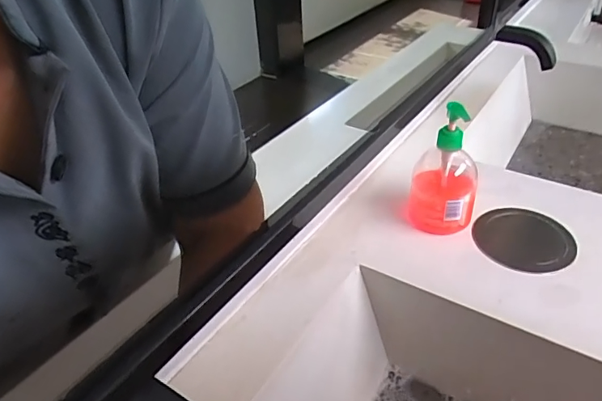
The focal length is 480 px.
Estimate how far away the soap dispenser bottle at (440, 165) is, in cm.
61.2
